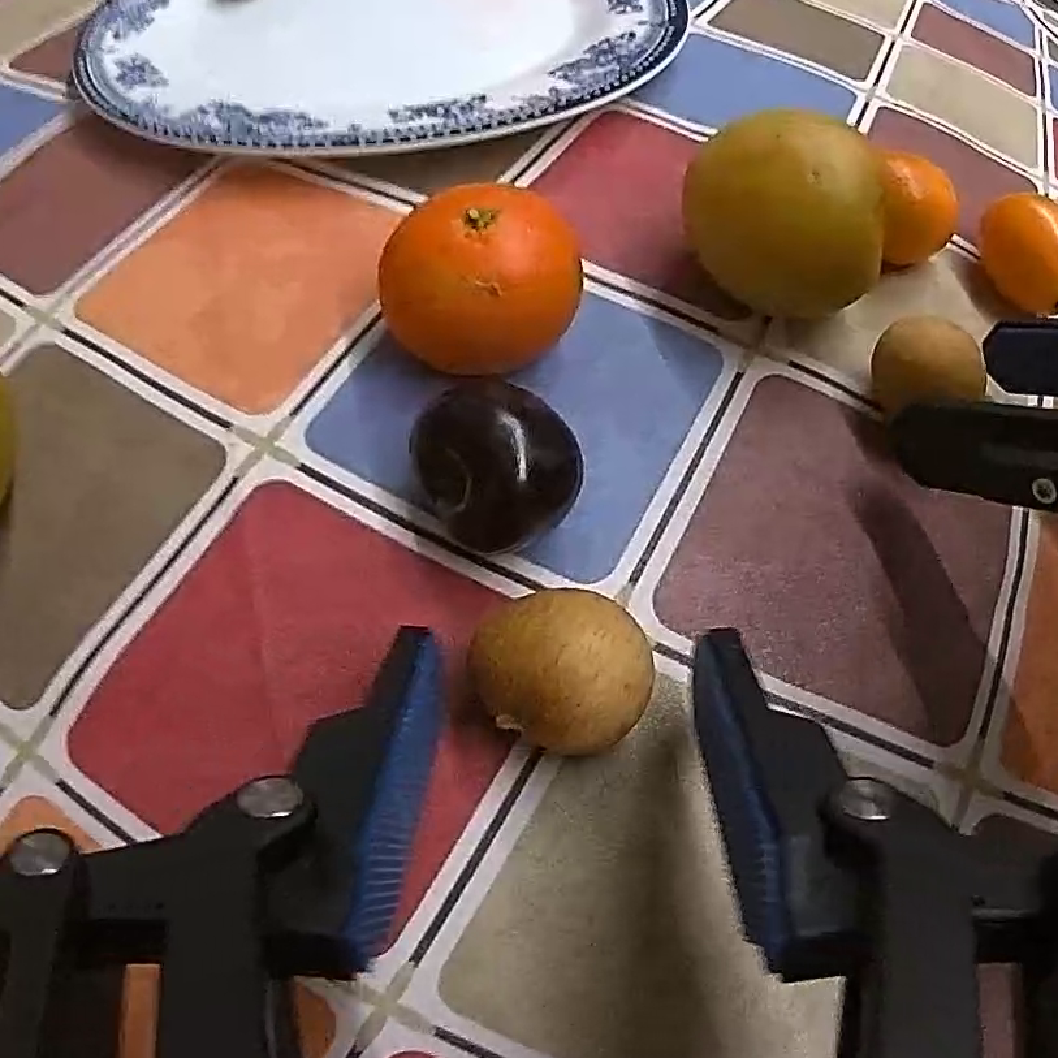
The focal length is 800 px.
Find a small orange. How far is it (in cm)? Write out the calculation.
Pixel: (484, 264)
Endpoints: (378, 279), (582, 279)
Size in the image = 582 - 378 = 204 px
True size ≈ 3.9 cm
Depth = focal length * true size / size in the image = 800 * 3.9 / 204 = 15.3 cm
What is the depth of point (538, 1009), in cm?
10.0
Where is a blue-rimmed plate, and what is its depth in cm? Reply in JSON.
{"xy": [376, 40], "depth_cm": 23.7}
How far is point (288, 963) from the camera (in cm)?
6.1
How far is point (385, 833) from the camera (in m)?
0.08
